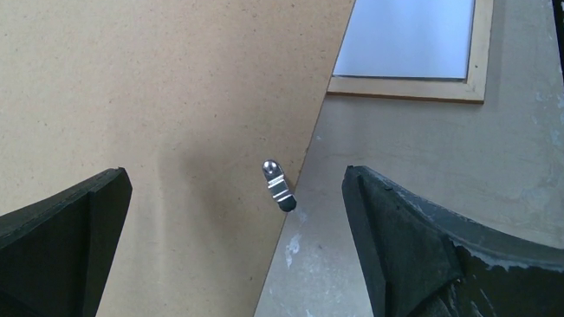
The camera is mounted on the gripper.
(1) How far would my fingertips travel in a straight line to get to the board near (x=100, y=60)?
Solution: 89 millimeters
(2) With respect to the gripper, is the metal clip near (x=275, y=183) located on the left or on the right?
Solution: right
